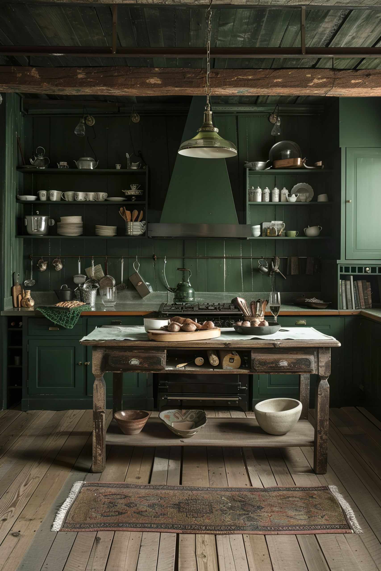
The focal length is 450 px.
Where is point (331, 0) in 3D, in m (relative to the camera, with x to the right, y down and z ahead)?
(0.87, -1.75, 2.78)

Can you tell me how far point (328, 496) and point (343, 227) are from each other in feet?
8.59

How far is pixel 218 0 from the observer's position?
2756mm

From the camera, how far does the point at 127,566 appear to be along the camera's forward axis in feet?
6.79

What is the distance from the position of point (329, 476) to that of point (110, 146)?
392 centimetres

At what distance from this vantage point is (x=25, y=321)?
4.25 meters

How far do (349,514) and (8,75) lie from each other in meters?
3.80

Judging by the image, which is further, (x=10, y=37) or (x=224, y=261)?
(x=224, y=261)

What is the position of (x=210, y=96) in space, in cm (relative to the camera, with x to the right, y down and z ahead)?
(21, -196, 471)

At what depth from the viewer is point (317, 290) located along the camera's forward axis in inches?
200

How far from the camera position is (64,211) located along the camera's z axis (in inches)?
199

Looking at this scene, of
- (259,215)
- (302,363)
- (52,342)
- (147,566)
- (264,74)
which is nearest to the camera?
(147,566)

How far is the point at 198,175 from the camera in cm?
460

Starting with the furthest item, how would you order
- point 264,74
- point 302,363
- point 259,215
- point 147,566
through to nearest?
point 259,215 → point 264,74 → point 302,363 → point 147,566

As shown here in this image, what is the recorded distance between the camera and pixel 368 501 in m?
2.64

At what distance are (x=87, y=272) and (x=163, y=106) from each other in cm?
198

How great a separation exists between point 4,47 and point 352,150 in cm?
316

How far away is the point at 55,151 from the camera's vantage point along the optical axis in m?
5.02

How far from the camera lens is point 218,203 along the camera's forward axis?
15.1ft

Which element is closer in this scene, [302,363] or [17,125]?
[302,363]

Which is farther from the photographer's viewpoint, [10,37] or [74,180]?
[74,180]

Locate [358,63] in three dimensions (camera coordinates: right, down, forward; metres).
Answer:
(1.50, -1.98, 4.05)

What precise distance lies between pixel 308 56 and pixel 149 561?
10.8 feet
